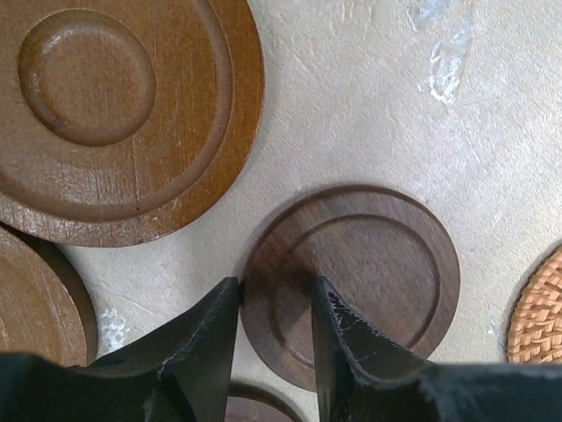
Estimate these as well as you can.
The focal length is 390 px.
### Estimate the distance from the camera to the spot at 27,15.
It's about 11.8 centimeters away.

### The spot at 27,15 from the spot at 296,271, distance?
11.8 centimeters

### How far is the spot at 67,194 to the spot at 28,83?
The distance is about 3.6 centimeters.

